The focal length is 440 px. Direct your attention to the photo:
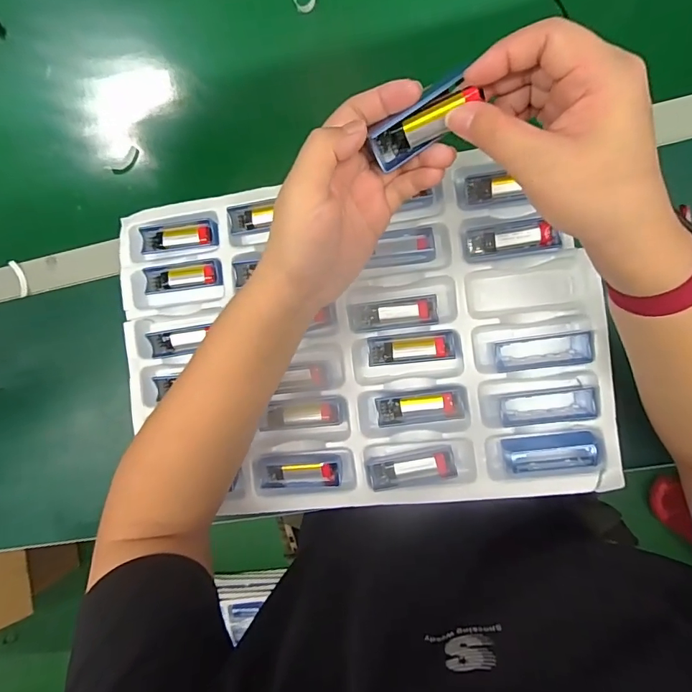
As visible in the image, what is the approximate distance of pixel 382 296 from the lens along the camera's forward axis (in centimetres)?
42.2

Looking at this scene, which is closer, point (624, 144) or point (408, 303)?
point (624, 144)

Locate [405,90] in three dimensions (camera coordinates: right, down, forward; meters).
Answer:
(0.036, -0.154, 0.267)

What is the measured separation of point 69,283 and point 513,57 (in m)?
0.552

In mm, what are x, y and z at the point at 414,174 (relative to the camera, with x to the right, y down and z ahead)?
(46, -116, 300)

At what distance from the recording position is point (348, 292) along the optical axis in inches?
16.51

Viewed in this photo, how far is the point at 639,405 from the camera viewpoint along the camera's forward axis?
14.69 inches

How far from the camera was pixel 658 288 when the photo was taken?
0.265 metres

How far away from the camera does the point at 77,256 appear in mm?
555

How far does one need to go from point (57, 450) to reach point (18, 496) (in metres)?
0.070

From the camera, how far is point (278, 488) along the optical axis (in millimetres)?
432

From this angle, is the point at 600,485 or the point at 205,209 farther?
the point at 205,209

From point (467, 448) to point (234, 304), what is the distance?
10.07 inches

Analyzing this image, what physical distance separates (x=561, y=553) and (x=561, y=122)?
30.9 centimetres

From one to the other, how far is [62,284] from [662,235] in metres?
0.616

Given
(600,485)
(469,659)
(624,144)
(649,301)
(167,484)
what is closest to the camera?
(624,144)

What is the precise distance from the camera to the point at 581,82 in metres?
0.224

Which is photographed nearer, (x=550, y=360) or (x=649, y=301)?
(x=649, y=301)

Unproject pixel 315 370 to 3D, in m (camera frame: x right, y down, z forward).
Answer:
(-0.029, 0.024, 0.429)

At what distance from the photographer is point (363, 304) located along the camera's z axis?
1.386 ft

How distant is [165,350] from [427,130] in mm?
332

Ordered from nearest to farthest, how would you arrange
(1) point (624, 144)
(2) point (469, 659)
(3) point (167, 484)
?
(1) point (624, 144) → (2) point (469, 659) → (3) point (167, 484)

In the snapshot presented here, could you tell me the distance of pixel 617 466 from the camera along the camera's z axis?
0.383 metres
